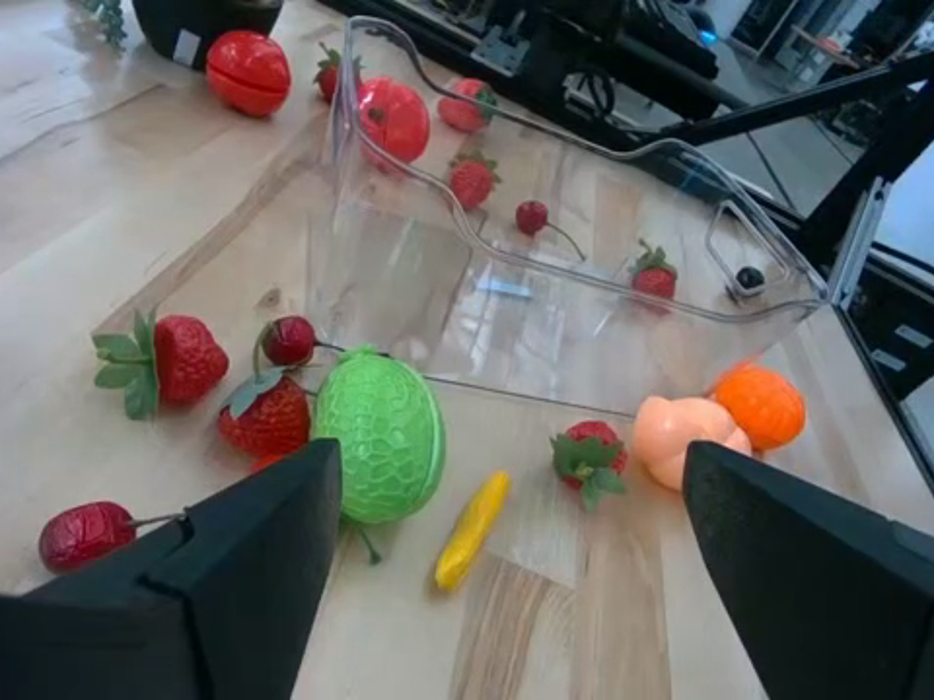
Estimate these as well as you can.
- Would the red tomato seen at (x=248, y=67) mostly fit inside a crop of the image's left half?
(a) no
(b) yes
- (b)
- Which way should the camera pan to push the red tomato seen at (x=248, y=67) further from the centre of the view, right or left?
(a) right
(b) left
- (a)
